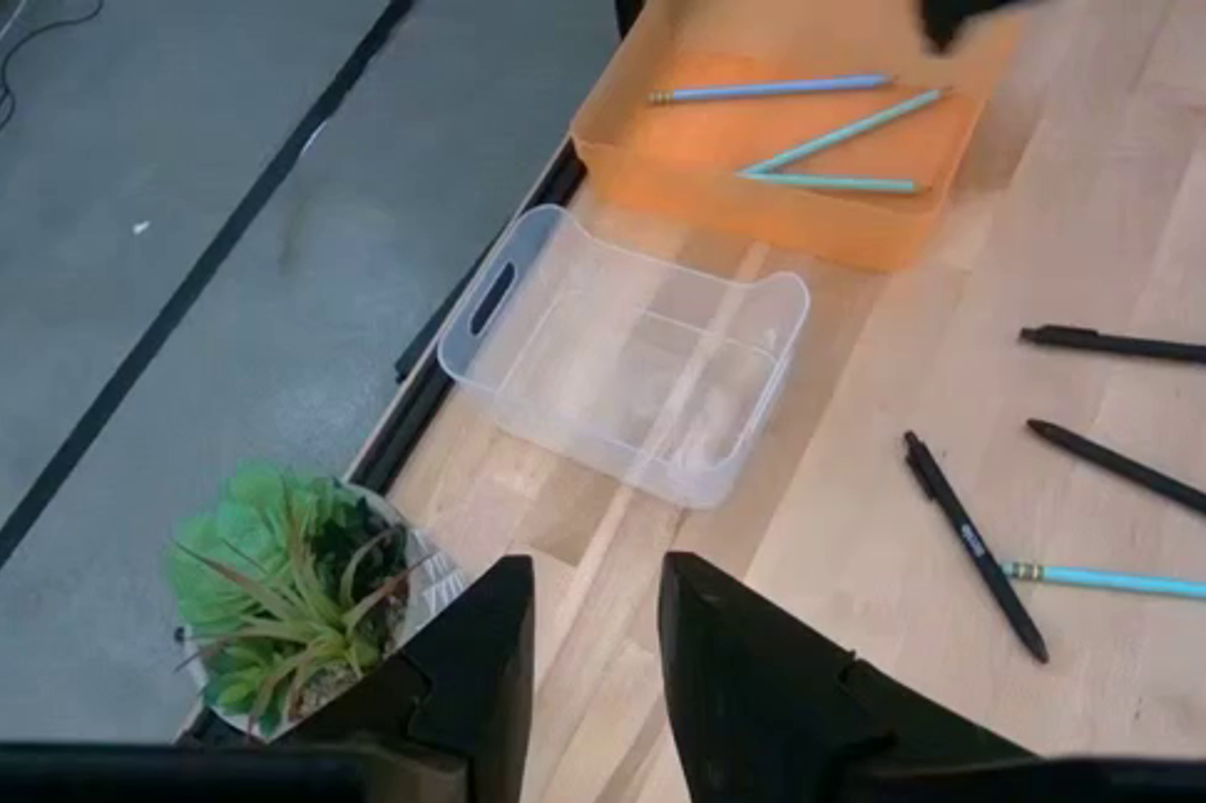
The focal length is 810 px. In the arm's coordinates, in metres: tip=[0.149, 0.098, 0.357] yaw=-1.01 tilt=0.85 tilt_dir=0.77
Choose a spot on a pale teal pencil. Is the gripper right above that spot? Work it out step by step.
Pale teal pencil: pixel (1020, 570)
Spot straight below the gripper: (701, 801)
Offset right in the image ~ 0.185 m
Offset up in the image ~ 0.114 m
Image right, in the arm's axes = (cos(yaw), sin(yaw)) = (cos(-1.01), sin(-1.01)) = (0.532, -0.847)
Image up, in the arm's axes = (-sin(yaw), cos(yaw)) = (0.847, 0.532)
Move = offset right * image right + offset up * image up = 0.185 * (0.532, -0.847) + 0.114 * (0.847, 0.532) = (0.195, -0.096) m
Goal = tip + move = (0.149, 0.098) + (0.195, -0.096) = (0.344, 0.002) m
Distance to move = sqrt(0.195**2 + (-0.096)**2) = 0.217 m
Lined up (within 0.02 m)? 0.217 >= 0.02, so no
